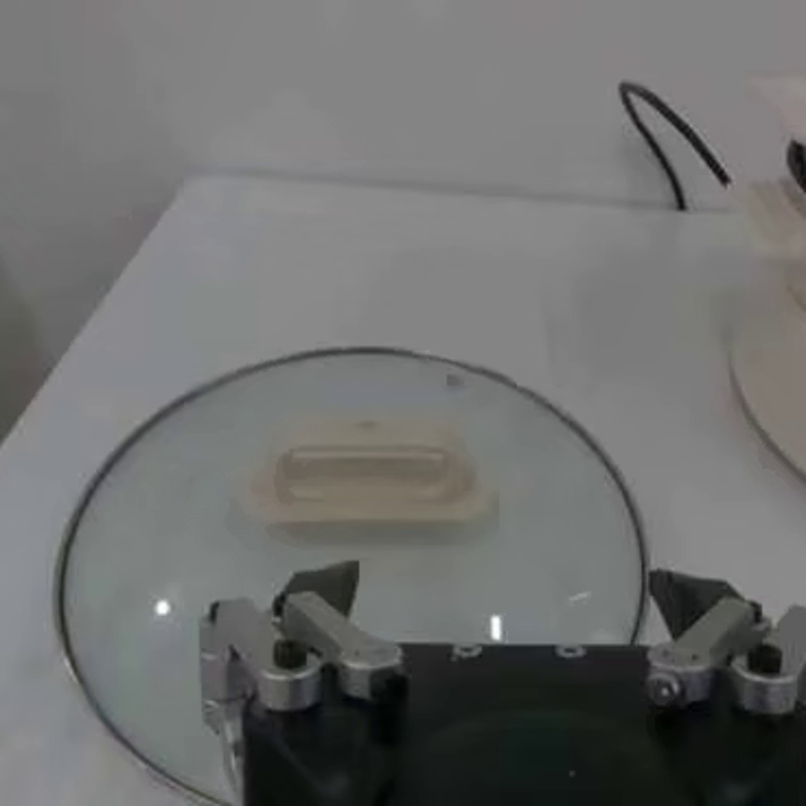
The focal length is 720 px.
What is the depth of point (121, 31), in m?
0.57
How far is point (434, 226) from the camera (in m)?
0.61
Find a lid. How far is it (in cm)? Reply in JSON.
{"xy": [380, 456], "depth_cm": 32.7}
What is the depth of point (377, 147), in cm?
63.7
